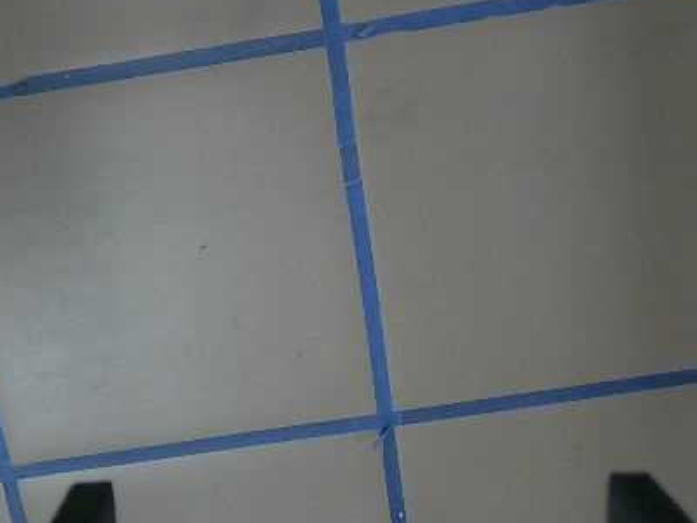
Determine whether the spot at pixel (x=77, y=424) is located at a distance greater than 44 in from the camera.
No
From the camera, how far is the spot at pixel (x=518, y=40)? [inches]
The camera is 17.7 in from the spot at pixel (x=518, y=40).
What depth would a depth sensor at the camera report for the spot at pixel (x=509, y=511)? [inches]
I'd estimate 21.4 in.
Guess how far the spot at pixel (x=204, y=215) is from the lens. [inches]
Its depth is about 18.5 in.
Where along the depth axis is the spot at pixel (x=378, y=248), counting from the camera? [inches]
Its depth is about 19.0 in.
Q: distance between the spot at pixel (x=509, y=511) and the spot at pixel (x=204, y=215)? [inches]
approx 10.9 in
